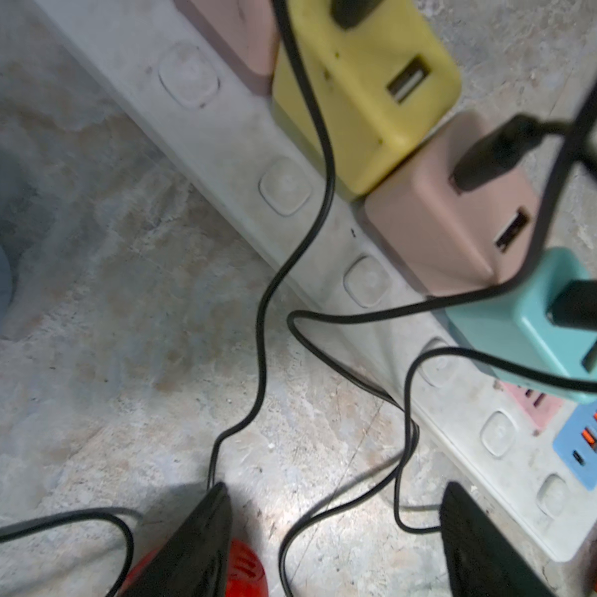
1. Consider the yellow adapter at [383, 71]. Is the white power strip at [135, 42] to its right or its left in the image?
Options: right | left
left
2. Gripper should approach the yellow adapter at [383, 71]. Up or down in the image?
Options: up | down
up
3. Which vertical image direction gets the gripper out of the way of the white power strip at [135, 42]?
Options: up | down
down
